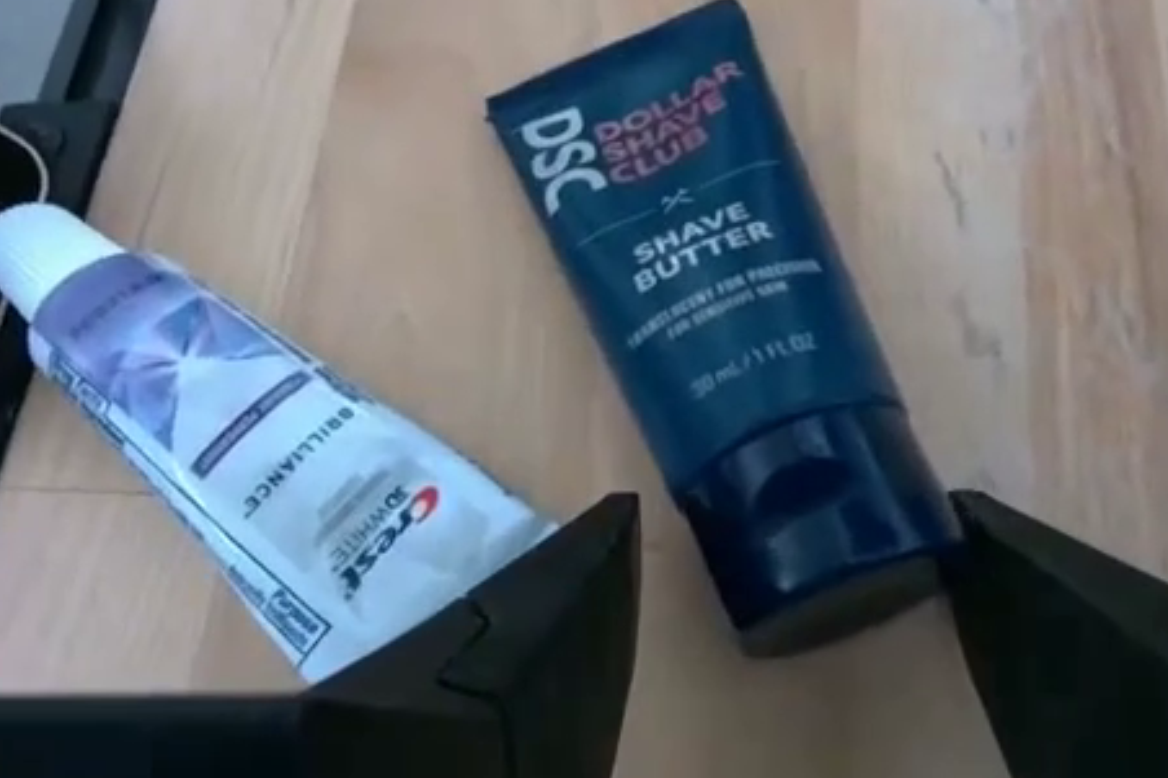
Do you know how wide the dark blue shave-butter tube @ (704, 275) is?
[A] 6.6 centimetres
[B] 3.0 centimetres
B
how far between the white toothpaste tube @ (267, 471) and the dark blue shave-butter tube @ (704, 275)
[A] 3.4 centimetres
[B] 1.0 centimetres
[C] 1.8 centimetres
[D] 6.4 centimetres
D
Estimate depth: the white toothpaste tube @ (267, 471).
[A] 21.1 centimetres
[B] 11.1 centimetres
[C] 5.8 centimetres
B
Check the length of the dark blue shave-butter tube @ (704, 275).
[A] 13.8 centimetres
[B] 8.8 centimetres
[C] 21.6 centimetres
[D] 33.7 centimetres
B
